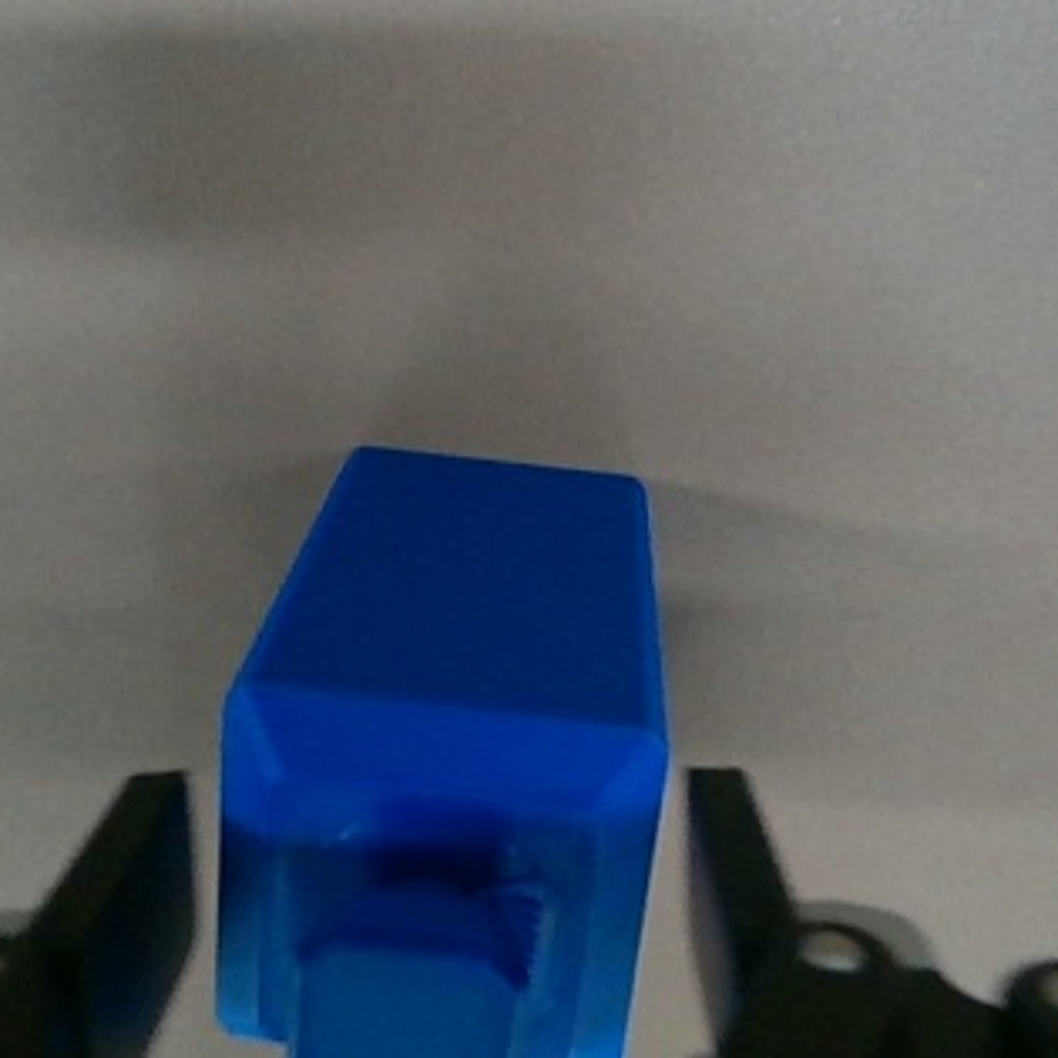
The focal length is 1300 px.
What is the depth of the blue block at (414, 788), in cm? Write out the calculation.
Actual size ~ 4.5 cm
Endpoints: (223, 766), (660, 817)
Size in the image = sqrt((660 - 223)**2 + (817 - 766)**2) = 440 px
Depth = focal length * actual size / size in the image = 1300 * 4.5 / 440 = 13.3 cm
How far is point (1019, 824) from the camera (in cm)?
20.5
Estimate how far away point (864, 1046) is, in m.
0.091
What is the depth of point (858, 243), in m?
0.180
